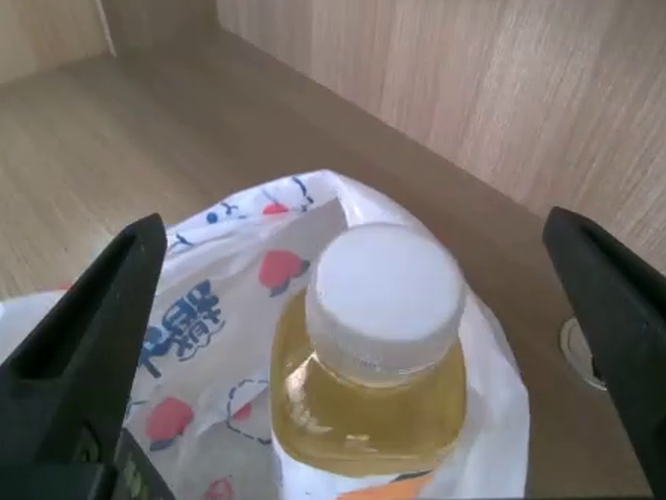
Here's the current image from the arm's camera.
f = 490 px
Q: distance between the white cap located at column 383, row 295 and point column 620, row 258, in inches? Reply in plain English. The distance separating the white cap located at column 383, row 295 and point column 620, row 258 is roughly 2.0 in.
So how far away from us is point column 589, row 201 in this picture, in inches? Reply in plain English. The estimated depth of point column 589, row 201 from the camera is 14.5 in.
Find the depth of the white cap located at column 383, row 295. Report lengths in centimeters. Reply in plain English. Along the camera's viewing axis, the white cap located at column 383, row 295 is 11.7 cm out.
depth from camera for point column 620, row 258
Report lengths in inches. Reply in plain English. The camera sees point column 620, row 258 at a depth of 3.8 in.
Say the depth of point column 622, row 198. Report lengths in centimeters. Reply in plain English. The estimated depth of point column 622, row 198 from the camera is 34.7 cm.
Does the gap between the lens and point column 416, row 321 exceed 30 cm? No.
